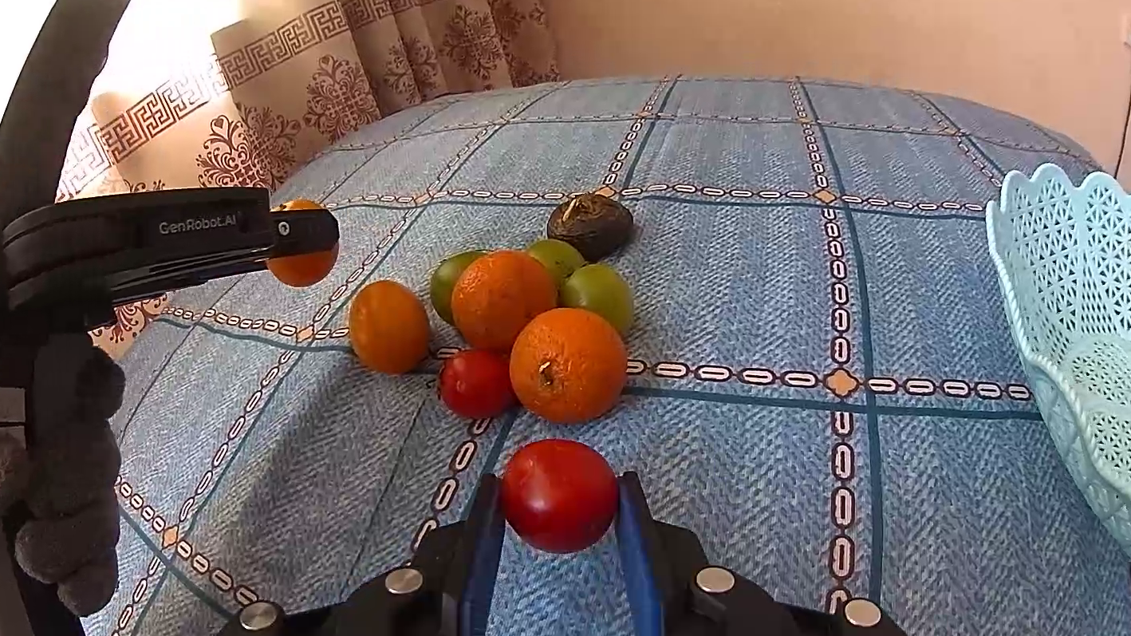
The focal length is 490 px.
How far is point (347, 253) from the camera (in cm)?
28.4
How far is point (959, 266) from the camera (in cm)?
16.9
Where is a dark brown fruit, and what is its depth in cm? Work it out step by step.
Position in the image: (593, 223)
Edges: (560, 205), (624, 244)
Apparent span = sqrt((624 - 560)^2 + (244 - 205)^2) = 75 px
Actual span ≈ 3.6 cm
Distance from the camera = focal length * actual span / apparent span = 490 * 3.6 / 75 = 23.5 cm
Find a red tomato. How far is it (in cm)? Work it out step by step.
Position in the image: (557, 485)
Edges: (502, 495), (617, 495)
Apparent span = 617 - 502 = 115 px
Actual span ≈ 2.7 cm
Distance from the camera = focal length * actual span / apparent span = 490 * 2.7 / 115 = 11.5 cm
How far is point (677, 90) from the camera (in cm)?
39.0
